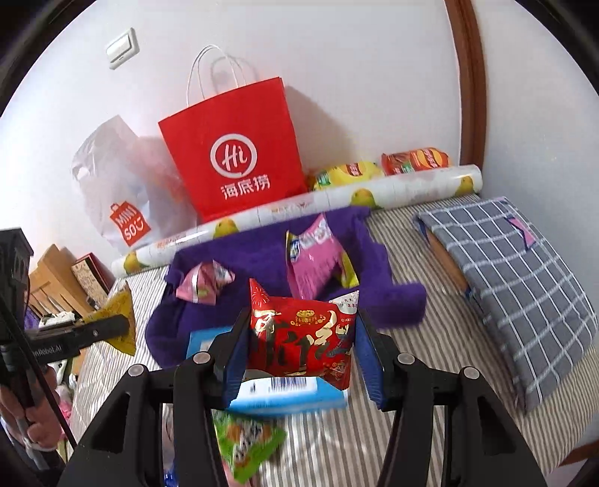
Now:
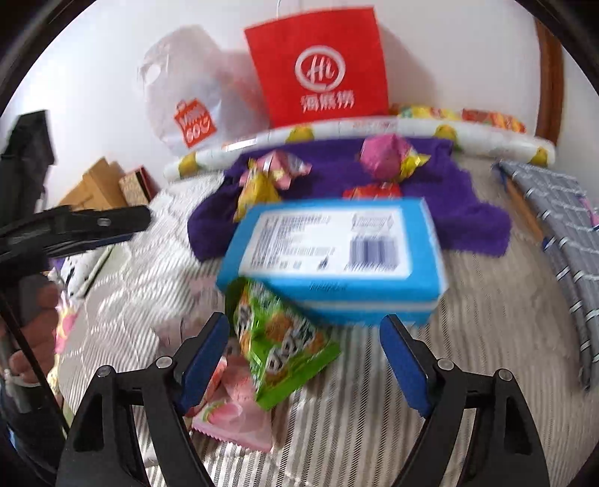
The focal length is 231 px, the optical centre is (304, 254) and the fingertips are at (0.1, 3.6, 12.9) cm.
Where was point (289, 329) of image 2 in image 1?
[242, 432]
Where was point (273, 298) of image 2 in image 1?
[225, 416]
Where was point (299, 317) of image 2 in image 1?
[247, 422]
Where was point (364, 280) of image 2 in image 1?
[282, 398]
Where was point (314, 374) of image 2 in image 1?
[271, 453]
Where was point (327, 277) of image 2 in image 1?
[257, 398]
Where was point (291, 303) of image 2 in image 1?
[239, 414]
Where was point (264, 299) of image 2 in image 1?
[219, 417]
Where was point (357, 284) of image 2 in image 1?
[278, 402]
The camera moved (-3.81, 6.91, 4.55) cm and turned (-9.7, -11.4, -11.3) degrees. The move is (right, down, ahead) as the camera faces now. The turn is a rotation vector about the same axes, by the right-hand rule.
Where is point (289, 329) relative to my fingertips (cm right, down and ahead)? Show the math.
Same point in image 1: (242, 432)
Lens distortion: too large to triangulate
Estimated depth: about 13.8 cm
Right of the camera = (x - centre x) * depth / focal length = (289 - 304) * 13.8 / 231 = -0.9 cm
Down from the camera = (y - centre y) * depth / focal length = (329 - 254) * 13.8 / 231 = 4.5 cm
From the fingertips = (right, down, depth) - fingertips = (-0.9, 4.5, 13.8) - (0.1, 3.6, 12.9) = (-1.0, 0.9, 0.9) cm
Between the fingers? maybe
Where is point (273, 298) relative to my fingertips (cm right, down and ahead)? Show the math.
Same point in image 1: (225, 416)
Lens distortion: too large to triangulate
Estimated depth: about 14.2 cm
Right of the camera = (x - centre x) * depth / focal length = (273 - 304) * 14.2 / 231 = -1.9 cm
Down from the camera = (y - centre y) * depth / focal length = (298 - 254) * 14.2 / 231 = 2.7 cm
From the fingertips = (right, down, depth) - fingertips = (-1.9, 2.7, 14.2) - (0.1, 3.6, 12.9) = (-2.0, -0.9, 1.3) cm
Between the fingers? maybe
